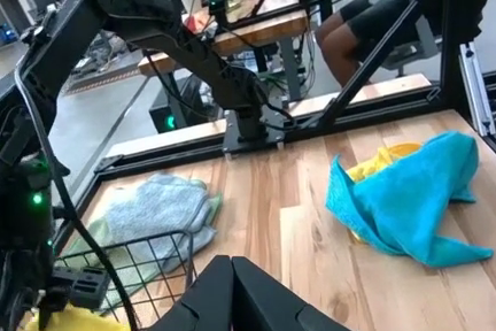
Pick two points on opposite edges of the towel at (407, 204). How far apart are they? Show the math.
Actual size ≈ 18.0 cm
Edges: (334, 215), (472, 195)
Apparent size = √((472 - 334)² + (215 - 195)²) = 139 px
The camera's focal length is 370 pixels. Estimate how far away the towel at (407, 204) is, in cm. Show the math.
Distance = focal length · actual size / apparent size = 370 · 18.0 / 139 = 47.9 cm
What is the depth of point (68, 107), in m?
5.104
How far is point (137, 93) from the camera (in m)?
4.438
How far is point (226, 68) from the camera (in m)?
0.649
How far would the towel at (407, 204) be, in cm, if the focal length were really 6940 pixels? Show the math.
Distance = focal length · actual size / apparent size = 6940 · 18.0 / 139 = 898.7 cm
